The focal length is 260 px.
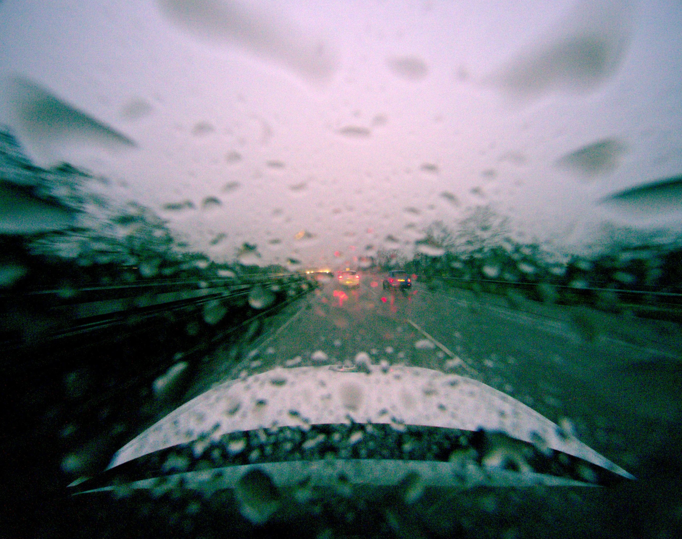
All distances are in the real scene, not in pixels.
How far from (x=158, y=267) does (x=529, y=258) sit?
47188 mm

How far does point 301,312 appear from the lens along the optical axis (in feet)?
31.0

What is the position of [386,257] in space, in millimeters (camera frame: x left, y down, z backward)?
(-2711, -674, -17186)

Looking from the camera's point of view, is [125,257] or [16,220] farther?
[125,257]

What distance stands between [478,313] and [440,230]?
28.2 m

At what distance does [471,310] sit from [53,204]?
2875 centimetres

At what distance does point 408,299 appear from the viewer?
16.9 metres

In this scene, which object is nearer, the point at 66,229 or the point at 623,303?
the point at 623,303

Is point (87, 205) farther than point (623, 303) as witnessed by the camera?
Yes

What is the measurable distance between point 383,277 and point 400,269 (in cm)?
125

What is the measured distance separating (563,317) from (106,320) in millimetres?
11647

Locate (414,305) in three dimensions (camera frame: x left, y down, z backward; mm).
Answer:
(-4495, 2434, -16783)

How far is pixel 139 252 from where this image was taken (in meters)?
25.3

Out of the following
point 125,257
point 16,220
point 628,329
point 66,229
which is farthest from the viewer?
point 125,257

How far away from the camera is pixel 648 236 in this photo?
2548 cm

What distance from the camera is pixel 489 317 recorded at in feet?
25.6

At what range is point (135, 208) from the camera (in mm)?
24342

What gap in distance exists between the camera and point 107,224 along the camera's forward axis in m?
23.3

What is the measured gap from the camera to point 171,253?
2899 centimetres

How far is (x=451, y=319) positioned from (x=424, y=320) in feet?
2.52

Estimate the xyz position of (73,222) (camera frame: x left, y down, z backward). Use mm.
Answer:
(19699, -3247, -18453)

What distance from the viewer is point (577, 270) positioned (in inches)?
1279

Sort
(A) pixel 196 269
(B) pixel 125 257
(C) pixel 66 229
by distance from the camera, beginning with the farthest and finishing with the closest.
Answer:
(A) pixel 196 269 > (B) pixel 125 257 > (C) pixel 66 229
